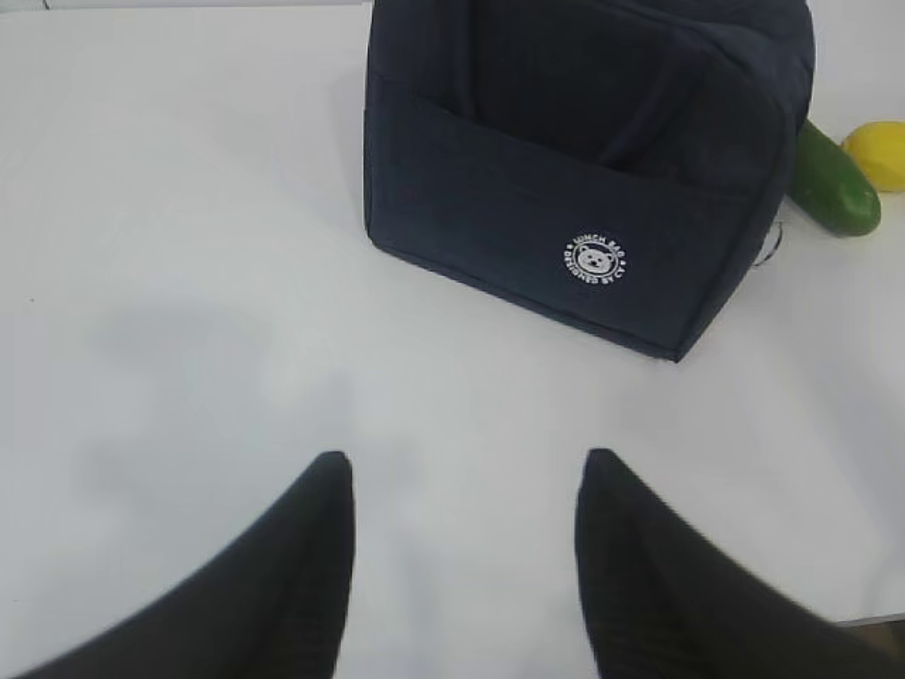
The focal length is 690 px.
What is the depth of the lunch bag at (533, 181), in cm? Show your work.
True size ~ 23.5 cm
Endpoints: (364, 181), (796, 181)
Apparent size = 796 - 364 = 432 px
Distance from the camera = focal length * true size / apparent size = 690 * 23.5 / 432 = 37.5 cm
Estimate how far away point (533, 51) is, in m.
0.33
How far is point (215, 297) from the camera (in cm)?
42.9
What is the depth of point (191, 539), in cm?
34.0
